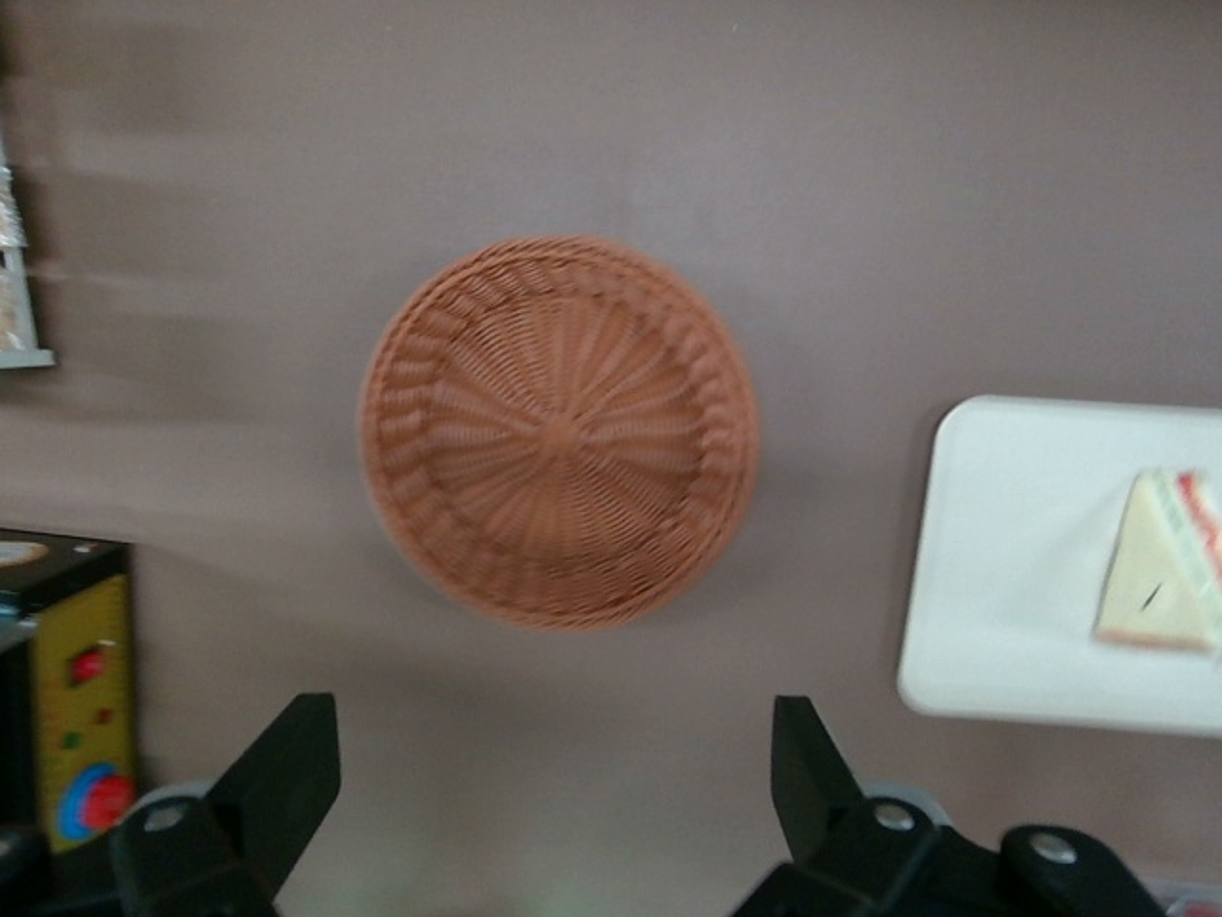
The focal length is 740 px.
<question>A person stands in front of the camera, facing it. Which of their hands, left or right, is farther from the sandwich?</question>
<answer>right</answer>
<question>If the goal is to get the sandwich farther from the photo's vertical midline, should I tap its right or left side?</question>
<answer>left</answer>
